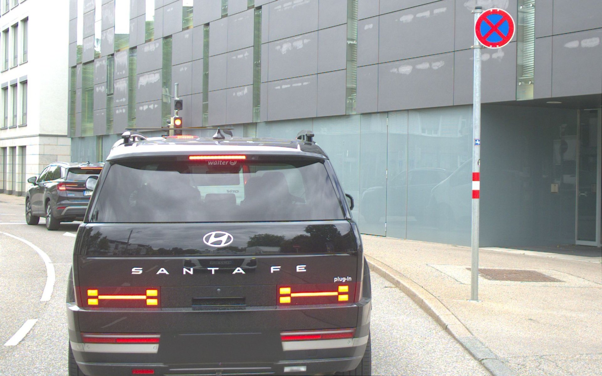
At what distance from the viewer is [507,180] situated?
2101cm

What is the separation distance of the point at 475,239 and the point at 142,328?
1569 centimetres

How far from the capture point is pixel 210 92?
111ft

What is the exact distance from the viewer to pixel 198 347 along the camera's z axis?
19.6 ft

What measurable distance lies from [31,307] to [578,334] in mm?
5832

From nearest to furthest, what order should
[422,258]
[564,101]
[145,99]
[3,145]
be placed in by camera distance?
[422,258] < [564,101] < [145,99] < [3,145]

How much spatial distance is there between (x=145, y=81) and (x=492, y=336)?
108ft

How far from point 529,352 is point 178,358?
3.90 m

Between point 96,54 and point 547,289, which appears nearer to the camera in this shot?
point 547,289

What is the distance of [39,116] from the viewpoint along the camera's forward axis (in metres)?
57.4

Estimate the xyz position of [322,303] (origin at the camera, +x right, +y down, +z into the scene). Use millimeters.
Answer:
(134, 666, 6059)

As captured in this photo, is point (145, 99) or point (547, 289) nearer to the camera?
point (547, 289)

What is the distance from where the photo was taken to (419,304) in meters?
11.8

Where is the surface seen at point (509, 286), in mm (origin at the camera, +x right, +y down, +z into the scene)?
(2538, 1233, 12974)

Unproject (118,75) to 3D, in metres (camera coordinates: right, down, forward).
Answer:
(-7.33, -4.39, 43.70)

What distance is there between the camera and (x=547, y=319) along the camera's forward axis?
10.4 meters

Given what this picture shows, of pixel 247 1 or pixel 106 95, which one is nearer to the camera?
pixel 247 1

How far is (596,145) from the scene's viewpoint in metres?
21.9

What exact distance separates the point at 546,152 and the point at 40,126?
40.5 meters

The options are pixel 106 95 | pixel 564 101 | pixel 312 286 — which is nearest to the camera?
pixel 312 286

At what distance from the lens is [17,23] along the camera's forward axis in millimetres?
63469

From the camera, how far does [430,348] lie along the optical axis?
9098 millimetres

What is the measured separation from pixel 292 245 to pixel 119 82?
1528 inches
